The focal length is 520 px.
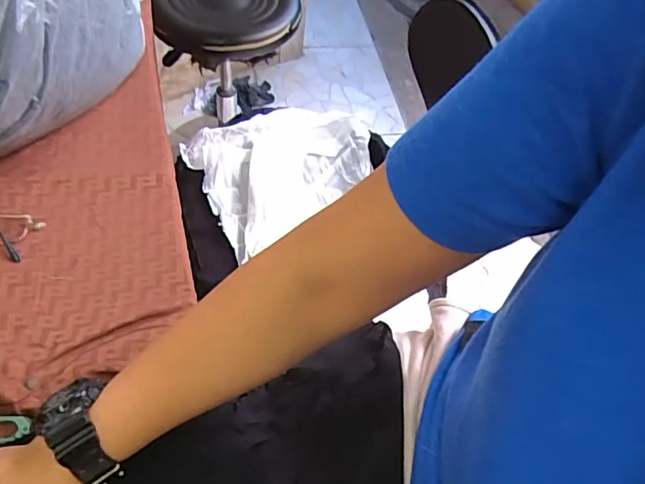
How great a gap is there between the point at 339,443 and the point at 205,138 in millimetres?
481

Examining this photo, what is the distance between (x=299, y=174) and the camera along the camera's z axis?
0.745 m

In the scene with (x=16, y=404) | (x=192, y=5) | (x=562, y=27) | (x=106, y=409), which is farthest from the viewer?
(x=192, y=5)

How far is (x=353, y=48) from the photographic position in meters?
1.803

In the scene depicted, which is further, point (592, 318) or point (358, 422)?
point (358, 422)

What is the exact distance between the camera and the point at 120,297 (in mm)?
463

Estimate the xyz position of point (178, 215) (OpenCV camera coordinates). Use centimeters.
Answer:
(-14.9, -2.8, 52.7)

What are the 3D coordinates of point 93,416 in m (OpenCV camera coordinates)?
(-0.150, 0.114, 0.330)

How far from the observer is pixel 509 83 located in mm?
240

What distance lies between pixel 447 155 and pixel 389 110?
143.8cm

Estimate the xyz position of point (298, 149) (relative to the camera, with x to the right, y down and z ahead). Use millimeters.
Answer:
(-37, -136, 761)

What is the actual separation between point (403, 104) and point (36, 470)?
1.594 meters

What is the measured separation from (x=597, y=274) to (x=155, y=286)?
14.29 inches

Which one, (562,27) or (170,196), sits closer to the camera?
(562,27)

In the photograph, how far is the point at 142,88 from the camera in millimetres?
629

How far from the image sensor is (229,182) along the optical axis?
0.724 meters

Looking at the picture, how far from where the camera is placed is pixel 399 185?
292 mm

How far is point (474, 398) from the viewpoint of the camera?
0.346 meters

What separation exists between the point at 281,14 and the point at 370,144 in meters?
0.416

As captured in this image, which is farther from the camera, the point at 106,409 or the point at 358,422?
the point at 358,422

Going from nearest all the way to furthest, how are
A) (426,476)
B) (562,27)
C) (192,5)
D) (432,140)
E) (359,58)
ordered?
(562,27)
(432,140)
(426,476)
(192,5)
(359,58)

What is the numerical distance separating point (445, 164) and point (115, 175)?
39.4cm

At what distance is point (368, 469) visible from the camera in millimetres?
484
